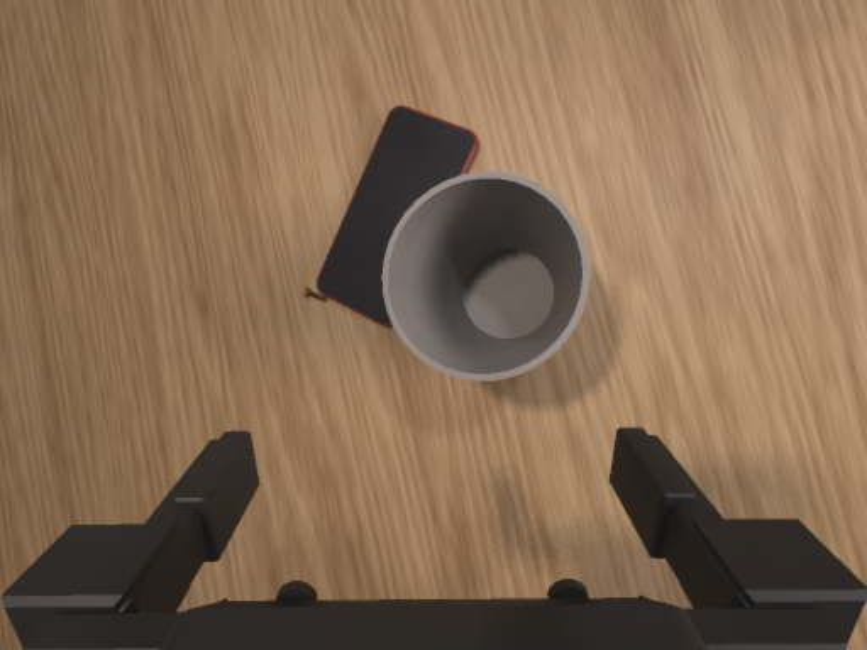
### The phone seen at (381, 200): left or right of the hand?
My answer: left.

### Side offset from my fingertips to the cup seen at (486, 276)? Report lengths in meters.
For the cup seen at (486, 276): 0.035m right.

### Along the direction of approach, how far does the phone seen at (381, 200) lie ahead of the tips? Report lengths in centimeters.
That'd be 23.4cm.

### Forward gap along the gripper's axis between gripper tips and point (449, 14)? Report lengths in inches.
Around 10.8in forward.

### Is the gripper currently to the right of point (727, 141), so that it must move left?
Nope

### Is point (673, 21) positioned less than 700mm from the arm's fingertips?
Yep

